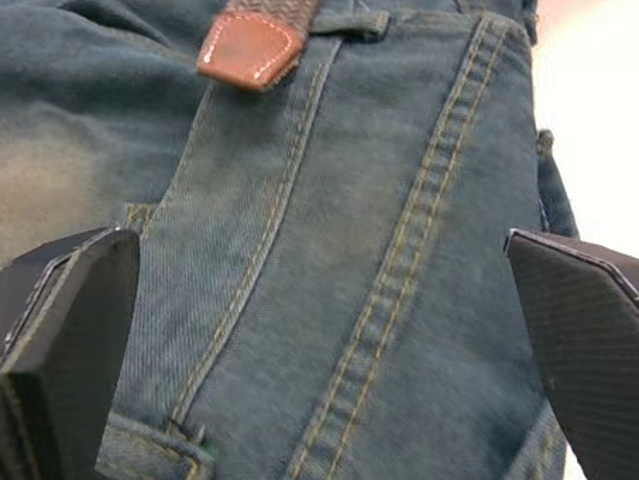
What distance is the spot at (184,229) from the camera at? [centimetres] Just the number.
15.7
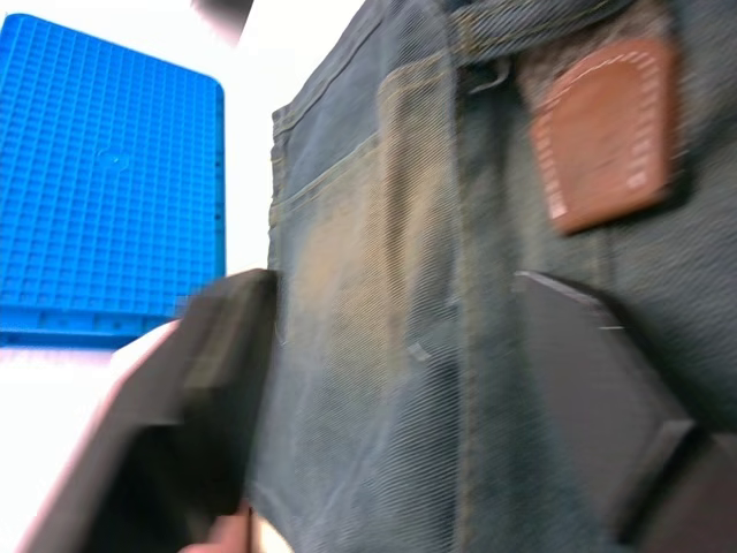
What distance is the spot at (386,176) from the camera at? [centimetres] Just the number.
15.0
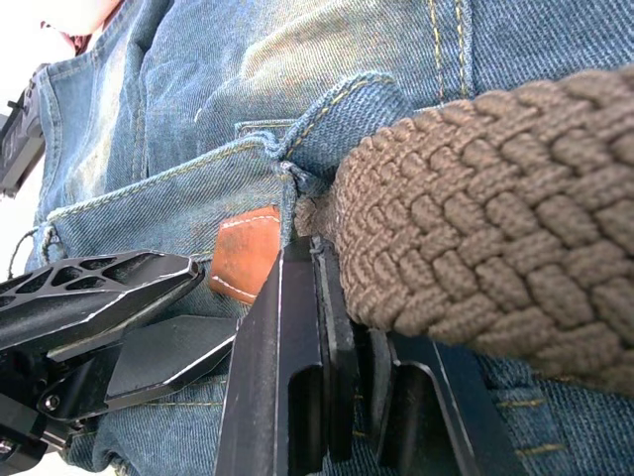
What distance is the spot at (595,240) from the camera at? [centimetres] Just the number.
4.8
